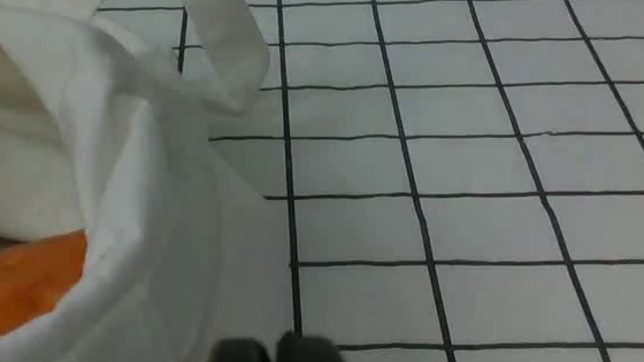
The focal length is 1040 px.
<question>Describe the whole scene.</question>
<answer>A white surface marked with a grid of black lines fills most of the view. On the left is a white fabric item, possibly a bag, with a loop of fabric at the top and something orange showing in its opening. Two dark, blurry tips, likely the gripper's, show at the bottom edge.</answer>
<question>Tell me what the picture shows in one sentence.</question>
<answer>The picture shows a white cloth item with something orange inside it, lying on a white surface covered in black grid lines.</answer>
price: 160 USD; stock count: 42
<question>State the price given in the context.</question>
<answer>The price is 160 USD.</answer>
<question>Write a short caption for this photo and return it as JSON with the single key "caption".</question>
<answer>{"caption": "A white fabric item with something orange inside, resting on a white surface with a black grid"}</answer>
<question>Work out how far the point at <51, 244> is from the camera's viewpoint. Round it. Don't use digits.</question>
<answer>twelve inches</answer>
